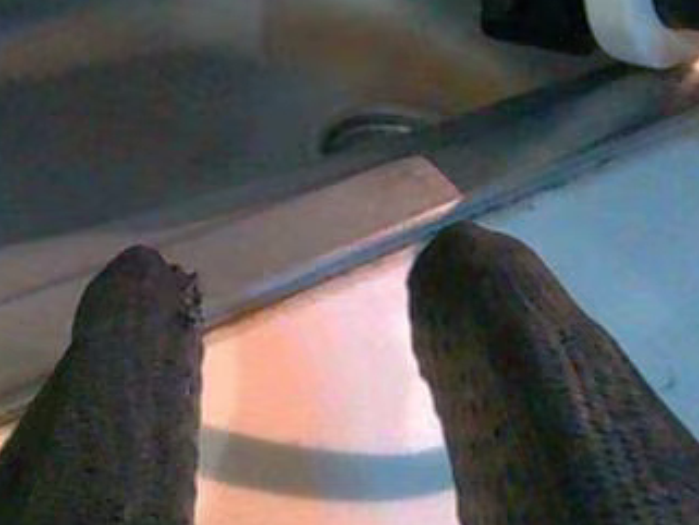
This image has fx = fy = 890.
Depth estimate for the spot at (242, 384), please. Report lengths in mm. 129 mm.
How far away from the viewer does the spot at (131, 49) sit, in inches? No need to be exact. 19 in.
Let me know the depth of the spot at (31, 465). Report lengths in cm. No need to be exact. 6 cm.
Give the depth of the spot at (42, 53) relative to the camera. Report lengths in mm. 465 mm.
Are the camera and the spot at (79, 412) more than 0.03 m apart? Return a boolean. True
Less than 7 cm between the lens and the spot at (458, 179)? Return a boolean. False
